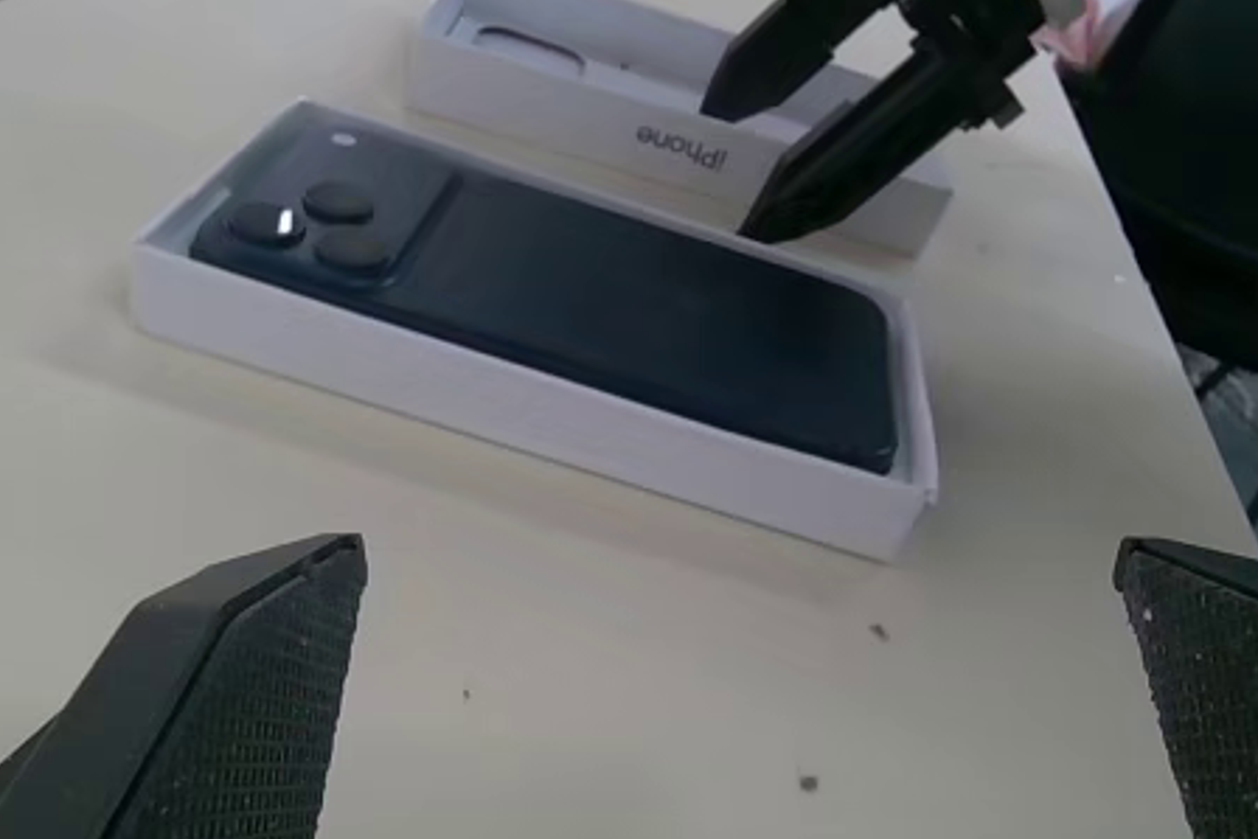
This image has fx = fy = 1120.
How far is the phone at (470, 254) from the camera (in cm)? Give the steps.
Real size ≈ 15.4 cm
Edge pixels: (239, 181), (892, 390)
Size in the image = sqrt((892 - 239)^2 + (390 - 181)^2) = 686 px
Distance from the camera = focal length * real size / size in the image = 1120 * 15.4 / 686 = 25.1 cm
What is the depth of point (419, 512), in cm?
21.5
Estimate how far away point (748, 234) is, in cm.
34.8
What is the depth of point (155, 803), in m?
0.06
